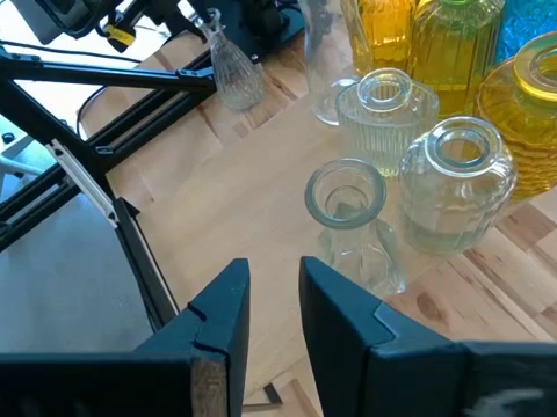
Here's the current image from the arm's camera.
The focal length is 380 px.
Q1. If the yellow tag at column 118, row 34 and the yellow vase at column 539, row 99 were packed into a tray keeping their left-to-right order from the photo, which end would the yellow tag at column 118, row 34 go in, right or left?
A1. left

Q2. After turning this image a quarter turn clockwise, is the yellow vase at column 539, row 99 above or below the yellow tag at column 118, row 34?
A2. below

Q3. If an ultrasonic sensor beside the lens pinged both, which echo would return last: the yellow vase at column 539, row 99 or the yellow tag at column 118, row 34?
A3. the yellow tag

